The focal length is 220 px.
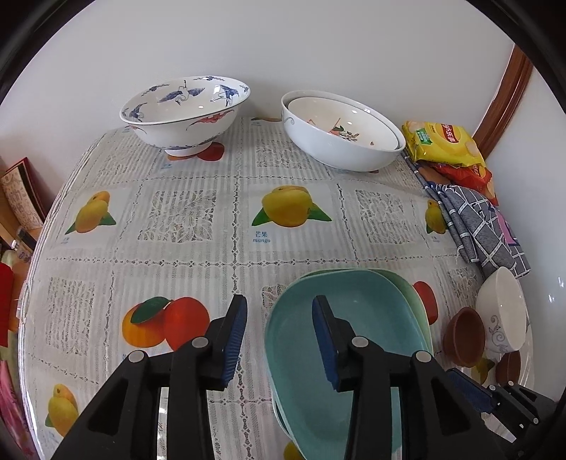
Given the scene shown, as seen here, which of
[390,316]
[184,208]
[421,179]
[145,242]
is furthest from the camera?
[421,179]

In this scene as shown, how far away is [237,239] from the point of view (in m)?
0.208

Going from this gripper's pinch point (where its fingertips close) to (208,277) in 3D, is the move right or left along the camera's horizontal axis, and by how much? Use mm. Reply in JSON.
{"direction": "left", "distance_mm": 62}

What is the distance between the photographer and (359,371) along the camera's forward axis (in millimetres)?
64

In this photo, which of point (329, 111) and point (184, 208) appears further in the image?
point (329, 111)

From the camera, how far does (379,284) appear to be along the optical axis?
0.165 meters

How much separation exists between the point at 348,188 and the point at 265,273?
15.9cm

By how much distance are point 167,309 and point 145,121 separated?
27.3cm

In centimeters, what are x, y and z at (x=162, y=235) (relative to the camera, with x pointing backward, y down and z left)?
(-19.7, -1.1, 11.7)

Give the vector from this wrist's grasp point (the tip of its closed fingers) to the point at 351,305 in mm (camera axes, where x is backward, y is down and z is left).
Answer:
(-46, 16, -63)

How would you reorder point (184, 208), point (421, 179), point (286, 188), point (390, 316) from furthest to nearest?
point (421, 179)
point (286, 188)
point (184, 208)
point (390, 316)

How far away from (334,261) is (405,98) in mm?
425

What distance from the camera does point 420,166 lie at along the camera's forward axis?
341 millimetres

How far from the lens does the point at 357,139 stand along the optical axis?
0.331 metres

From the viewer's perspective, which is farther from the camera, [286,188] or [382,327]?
[286,188]

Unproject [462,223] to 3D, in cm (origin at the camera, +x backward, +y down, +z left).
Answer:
(-24.8, -3.6, -28.5)

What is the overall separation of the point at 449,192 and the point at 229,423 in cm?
40.5

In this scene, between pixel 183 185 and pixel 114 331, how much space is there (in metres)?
0.178

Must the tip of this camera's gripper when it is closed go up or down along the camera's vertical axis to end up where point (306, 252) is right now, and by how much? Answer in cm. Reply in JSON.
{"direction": "up", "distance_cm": 2.9}

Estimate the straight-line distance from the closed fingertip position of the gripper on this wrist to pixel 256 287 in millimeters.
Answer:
60

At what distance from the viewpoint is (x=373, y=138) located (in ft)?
1.040

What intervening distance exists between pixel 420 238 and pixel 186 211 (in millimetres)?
293

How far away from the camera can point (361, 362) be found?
0.067 meters

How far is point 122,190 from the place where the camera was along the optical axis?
0.218 m

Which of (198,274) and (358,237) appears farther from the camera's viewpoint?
(358,237)

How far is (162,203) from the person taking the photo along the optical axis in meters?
0.217

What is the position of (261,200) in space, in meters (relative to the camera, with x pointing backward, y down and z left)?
(-0.236, -0.050, 0.020)
